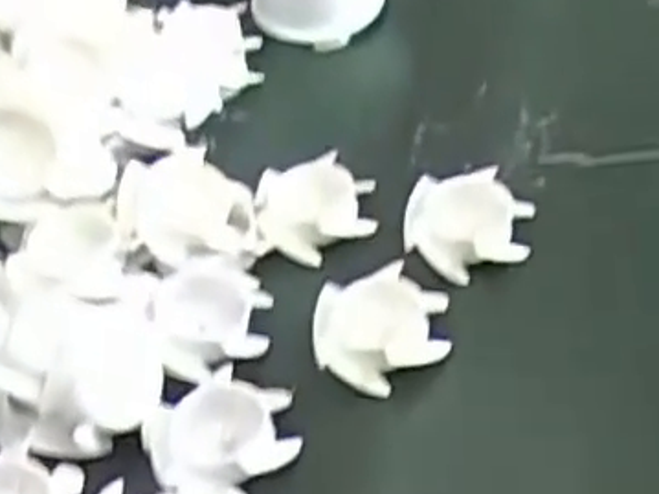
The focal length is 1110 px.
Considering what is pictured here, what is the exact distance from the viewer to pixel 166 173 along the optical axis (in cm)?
36.7

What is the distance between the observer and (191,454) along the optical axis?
317 millimetres

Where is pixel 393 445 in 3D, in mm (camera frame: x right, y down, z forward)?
(19, 58, 321)

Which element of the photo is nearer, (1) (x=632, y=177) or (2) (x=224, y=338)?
(2) (x=224, y=338)

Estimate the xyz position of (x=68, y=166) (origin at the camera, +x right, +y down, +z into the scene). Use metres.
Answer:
(-0.082, -0.025, 0.365)

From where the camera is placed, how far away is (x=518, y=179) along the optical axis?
38.3cm

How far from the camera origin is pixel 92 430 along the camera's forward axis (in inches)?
12.49

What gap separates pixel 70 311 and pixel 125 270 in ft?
0.084

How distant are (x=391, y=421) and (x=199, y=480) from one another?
0.059 meters

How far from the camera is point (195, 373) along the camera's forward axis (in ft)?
1.090

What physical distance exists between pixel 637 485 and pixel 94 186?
7.76 inches

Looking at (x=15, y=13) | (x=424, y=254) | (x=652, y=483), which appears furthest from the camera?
(x=15, y=13)

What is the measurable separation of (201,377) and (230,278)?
0.042m

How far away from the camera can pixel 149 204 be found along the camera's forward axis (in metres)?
0.360

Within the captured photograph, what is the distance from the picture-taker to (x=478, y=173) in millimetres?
364

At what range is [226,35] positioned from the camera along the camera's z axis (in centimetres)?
43.4

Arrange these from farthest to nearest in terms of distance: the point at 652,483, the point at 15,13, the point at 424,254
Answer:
the point at 15,13 > the point at 424,254 > the point at 652,483

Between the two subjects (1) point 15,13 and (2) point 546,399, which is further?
(1) point 15,13

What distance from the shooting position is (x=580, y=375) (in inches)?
13.84

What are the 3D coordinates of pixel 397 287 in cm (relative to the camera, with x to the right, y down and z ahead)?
(2.1, 1.3, 33.9)

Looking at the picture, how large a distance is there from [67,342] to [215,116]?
131 millimetres

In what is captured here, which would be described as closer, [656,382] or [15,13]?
[656,382]
